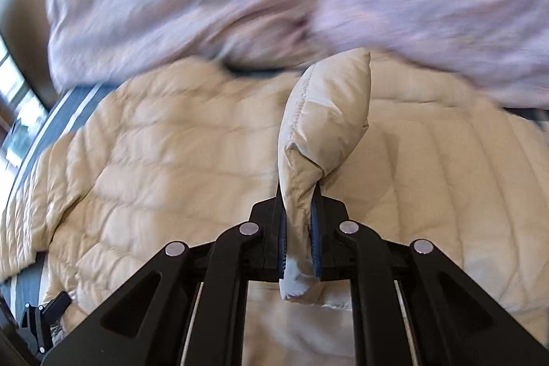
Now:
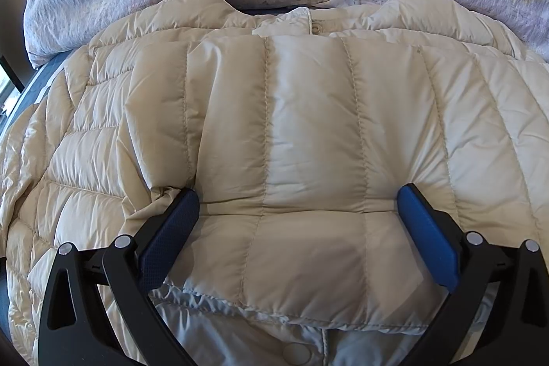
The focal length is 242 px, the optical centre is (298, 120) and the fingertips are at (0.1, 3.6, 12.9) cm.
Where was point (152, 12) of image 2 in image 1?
[169, 76]
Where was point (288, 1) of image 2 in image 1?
[272, 64]
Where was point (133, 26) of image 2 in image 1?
[155, 85]
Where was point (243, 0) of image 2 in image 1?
[237, 64]
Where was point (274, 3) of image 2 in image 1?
[261, 66]
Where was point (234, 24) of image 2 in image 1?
[229, 91]
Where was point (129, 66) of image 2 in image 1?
[155, 119]
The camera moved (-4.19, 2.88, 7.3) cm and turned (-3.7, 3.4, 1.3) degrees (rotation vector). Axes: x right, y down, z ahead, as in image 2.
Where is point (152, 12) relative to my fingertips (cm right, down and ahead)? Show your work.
Same point in image 1: (169, 76)
Lens distortion: too large to triangulate
Estimated depth ≈ 16.6 cm
Right of the camera ≈ -12.6 cm
Down from the camera ≈ -9.3 cm
From the fingertips = (right, down, depth) − fingertips = (-12.6, -9.3, 16.6) − (0.1, 3.6, 12.9) = (-12.7, -12.9, 3.7) cm
Is that point where the fingertips would close? no
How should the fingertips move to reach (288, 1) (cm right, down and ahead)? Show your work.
Same point in image 1: (272, 64)
Lens distortion: too large to triangulate
Estimated depth ≈ 21.5 cm
Right of the camera ≈ -1.0 cm
Down from the camera ≈ -11.6 cm
From the fingertips = (right, down, depth) − fingertips = (-1.0, -11.6, 21.5) − (0.1, 3.6, 12.9) = (-1.1, -15.2, 8.6) cm
Is that point where the fingertips would close? no
